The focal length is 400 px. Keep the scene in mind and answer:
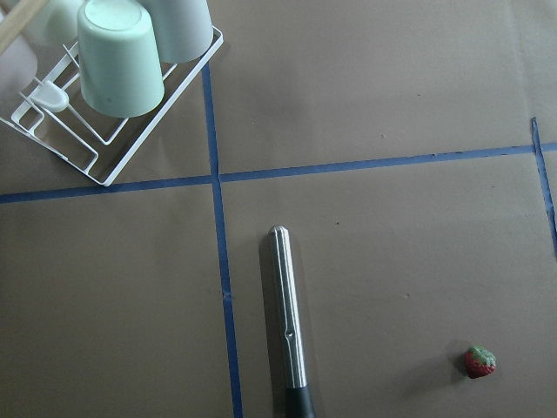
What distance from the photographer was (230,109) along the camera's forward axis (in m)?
0.48

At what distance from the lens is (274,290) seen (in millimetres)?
454

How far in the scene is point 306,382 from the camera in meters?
0.42

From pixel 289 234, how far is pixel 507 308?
269 millimetres

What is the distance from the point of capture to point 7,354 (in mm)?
425

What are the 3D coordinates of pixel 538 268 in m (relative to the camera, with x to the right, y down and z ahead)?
(0.308, 0.068, 0.480)

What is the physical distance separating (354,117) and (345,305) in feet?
0.73

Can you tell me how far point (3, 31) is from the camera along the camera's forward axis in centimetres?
29.5

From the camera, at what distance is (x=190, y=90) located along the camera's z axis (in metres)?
0.48

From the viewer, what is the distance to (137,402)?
42.8 cm

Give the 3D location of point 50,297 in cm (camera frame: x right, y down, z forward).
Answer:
(-24.7, 9.3, 43.7)

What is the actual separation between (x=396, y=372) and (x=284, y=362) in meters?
0.13

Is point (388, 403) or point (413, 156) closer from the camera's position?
point (388, 403)

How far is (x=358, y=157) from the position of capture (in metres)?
0.48

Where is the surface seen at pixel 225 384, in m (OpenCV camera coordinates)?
(-0.057, 0.187, 0.437)

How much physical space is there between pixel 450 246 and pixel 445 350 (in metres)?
0.12

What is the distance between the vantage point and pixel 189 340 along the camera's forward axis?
44.1 centimetres

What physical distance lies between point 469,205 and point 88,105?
462mm

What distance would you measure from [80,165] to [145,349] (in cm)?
21.8

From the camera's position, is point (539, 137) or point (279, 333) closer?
point (279, 333)

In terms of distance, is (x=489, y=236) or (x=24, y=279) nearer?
(x=24, y=279)
